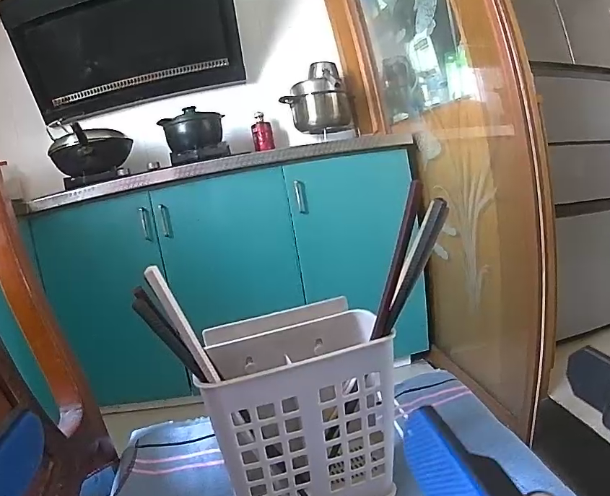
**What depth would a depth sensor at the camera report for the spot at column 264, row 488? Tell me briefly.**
Looks like 1.0 feet.

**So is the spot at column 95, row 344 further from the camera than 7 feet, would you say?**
No.

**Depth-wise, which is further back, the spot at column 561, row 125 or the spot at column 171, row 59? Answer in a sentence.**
The more distant is the spot at column 171, row 59.

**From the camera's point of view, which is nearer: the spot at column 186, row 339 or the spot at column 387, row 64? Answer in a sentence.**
The spot at column 186, row 339 is closer.

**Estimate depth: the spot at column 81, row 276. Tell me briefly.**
Roughly 4.2 feet.

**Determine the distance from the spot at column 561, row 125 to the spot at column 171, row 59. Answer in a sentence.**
It comes to 4.9 feet.

